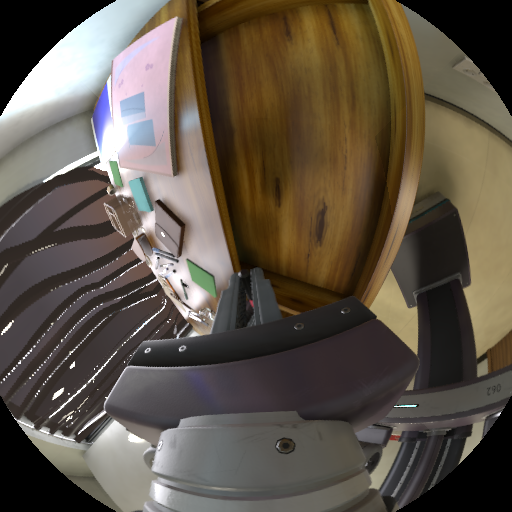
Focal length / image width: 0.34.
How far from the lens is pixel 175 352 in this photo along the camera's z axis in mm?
62

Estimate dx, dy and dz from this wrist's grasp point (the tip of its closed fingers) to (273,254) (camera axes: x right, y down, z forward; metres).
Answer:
(0.045, -0.029, 0.190)

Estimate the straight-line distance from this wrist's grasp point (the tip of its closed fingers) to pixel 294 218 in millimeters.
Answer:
160

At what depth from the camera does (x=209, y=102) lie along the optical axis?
223 mm

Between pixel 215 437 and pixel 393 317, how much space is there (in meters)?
1.52

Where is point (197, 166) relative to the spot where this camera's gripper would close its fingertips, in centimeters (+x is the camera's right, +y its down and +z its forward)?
(-6.5, -13.9, 0.9)

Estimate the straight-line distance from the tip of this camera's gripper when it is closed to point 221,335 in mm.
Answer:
114

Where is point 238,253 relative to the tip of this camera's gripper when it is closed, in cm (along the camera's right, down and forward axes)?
(-3.6, -3.3, 25.4)

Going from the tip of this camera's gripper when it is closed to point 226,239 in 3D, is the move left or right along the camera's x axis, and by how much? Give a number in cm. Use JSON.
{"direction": "left", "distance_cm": 3.5}

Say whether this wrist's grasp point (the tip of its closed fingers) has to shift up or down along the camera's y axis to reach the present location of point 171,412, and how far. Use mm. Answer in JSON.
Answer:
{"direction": "down", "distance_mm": 20}

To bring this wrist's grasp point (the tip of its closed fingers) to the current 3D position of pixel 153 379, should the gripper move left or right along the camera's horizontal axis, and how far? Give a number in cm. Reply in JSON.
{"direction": "left", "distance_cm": 3.0}

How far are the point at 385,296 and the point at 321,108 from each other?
4.045ft

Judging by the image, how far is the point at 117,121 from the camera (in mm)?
179

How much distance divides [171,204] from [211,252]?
0.11 metres

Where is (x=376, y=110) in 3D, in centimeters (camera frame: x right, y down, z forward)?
(14.6, -17.7, 12.4)

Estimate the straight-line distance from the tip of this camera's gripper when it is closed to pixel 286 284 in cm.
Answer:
20.6

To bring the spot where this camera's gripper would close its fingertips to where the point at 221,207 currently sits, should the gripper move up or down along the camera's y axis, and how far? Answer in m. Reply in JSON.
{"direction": "up", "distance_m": 0.091}

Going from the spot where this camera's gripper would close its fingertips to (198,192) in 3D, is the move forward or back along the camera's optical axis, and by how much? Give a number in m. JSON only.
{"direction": "forward", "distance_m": 0.037}

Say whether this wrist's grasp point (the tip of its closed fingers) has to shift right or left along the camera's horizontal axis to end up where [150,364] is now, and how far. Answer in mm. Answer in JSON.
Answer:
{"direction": "left", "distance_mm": 37}

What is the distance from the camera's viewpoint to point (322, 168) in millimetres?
215
